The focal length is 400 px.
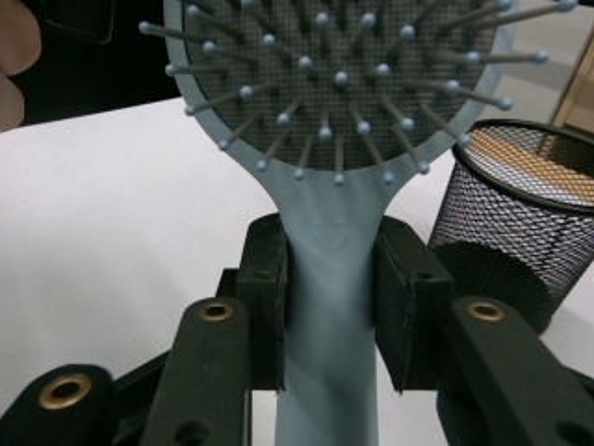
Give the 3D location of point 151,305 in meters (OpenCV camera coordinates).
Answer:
(-0.086, 0.049, 0.236)

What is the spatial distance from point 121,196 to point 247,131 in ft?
0.888

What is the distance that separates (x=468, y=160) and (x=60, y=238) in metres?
0.264

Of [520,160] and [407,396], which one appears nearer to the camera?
[407,396]

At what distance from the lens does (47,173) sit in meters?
0.340

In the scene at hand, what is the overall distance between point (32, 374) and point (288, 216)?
0.187 meters

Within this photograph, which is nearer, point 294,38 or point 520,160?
point 294,38

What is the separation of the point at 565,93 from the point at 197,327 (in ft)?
4.944

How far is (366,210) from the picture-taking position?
86mm

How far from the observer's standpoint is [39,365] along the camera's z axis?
201mm

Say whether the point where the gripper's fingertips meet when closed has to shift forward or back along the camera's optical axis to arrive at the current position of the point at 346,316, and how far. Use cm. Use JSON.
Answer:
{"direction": "back", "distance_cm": 2.5}

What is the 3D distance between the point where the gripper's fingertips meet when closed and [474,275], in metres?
0.135

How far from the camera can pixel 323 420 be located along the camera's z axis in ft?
0.276

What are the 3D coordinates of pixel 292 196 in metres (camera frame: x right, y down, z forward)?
(-0.001, -0.006, 0.085)

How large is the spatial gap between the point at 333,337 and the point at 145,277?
19.6cm

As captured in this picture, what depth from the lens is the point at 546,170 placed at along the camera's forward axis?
231 millimetres

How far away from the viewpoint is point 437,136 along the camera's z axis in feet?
0.272

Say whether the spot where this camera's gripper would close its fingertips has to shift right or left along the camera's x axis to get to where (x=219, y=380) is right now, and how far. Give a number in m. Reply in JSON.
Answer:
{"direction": "left", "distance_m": 0.017}

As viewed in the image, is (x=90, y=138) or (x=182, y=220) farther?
(x=90, y=138)

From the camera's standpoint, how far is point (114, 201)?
314 millimetres

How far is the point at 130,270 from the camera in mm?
257

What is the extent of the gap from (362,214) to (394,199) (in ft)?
0.861

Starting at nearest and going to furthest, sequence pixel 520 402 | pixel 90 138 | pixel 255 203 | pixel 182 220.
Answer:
1. pixel 520 402
2. pixel 182 220
3. pixel 255 203
4. pixel 90 138

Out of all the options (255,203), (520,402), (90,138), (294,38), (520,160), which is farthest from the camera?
(90,138)

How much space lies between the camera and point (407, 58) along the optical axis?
7.9 cm

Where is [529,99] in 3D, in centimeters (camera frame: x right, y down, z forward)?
(74.3, -39.4, 128.9)

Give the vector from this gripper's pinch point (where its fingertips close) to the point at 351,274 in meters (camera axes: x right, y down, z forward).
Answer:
(0.005, 0.005, -0.025)
